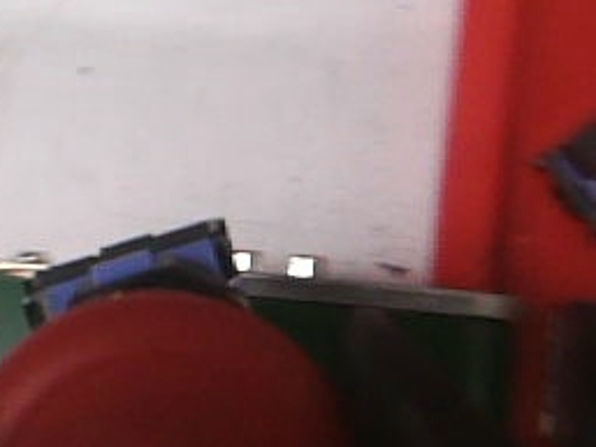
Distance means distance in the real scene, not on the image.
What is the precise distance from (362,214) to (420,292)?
0.247 feet

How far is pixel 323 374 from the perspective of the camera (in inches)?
3.99

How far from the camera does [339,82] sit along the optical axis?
12.41 inches

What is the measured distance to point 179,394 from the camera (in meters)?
0.09

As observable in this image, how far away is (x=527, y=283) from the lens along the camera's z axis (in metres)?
0.31

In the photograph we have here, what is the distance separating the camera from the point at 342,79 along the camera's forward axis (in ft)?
1.03

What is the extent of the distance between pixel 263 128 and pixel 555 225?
0.260 feet

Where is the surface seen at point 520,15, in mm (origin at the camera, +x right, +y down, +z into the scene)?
(56, -53, 295)

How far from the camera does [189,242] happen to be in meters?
0.15

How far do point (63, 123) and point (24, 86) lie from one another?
0.050 feet

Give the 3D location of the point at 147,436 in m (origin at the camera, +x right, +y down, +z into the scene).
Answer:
(-0.012, 0.017, 0.091)

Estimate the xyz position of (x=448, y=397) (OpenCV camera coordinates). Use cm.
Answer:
(1.2, 1.4, 10.0)

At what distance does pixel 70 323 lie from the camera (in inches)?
3.78

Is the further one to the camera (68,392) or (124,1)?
(124,1)

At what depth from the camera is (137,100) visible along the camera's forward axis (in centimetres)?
31.0

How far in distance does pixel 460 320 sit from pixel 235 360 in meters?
0.15

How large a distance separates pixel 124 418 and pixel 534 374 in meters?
0.23

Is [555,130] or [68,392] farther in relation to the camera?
[555,130]

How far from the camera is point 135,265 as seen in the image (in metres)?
0.13
